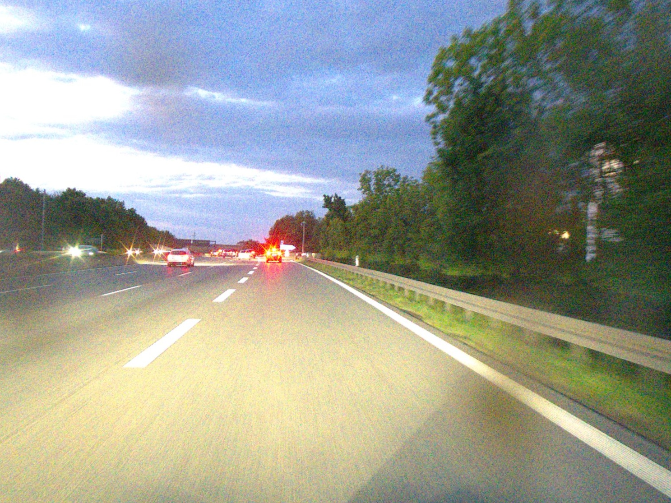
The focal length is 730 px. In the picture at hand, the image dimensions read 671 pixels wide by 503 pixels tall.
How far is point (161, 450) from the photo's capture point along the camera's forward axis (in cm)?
553

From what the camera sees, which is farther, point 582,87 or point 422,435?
point 582,87

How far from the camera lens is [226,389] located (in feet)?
26.2

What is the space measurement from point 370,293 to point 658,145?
1342cm

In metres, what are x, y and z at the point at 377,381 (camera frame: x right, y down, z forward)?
(0.49, 1.47, 8.70)

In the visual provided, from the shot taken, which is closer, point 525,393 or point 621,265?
point 525,393

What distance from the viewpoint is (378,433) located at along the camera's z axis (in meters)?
6.23

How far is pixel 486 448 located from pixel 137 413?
3205 millimetres

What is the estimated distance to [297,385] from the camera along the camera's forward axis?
27.2 ft

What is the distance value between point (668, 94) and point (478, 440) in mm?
10381

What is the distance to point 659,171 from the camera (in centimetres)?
1276

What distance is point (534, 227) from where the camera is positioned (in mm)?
27147

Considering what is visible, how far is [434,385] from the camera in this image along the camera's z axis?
8462mm

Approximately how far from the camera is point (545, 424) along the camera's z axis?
261 inches

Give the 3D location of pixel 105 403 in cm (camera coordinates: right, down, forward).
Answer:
(-228, 144, 714)

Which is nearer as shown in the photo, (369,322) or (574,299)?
(369,322)

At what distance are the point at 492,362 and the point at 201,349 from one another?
438 cm

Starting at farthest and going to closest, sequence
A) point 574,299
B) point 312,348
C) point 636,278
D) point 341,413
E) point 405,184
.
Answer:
point 405,184 > point 574,299 > point 636,278 > point 312,348 > point 341,413

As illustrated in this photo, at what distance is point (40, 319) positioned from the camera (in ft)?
50.6

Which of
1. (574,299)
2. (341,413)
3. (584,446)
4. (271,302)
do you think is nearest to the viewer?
(584,446)

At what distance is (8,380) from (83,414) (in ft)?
6.96

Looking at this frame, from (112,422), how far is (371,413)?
2414 mm

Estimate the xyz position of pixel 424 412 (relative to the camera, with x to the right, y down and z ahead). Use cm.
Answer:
(86, 149, 709)
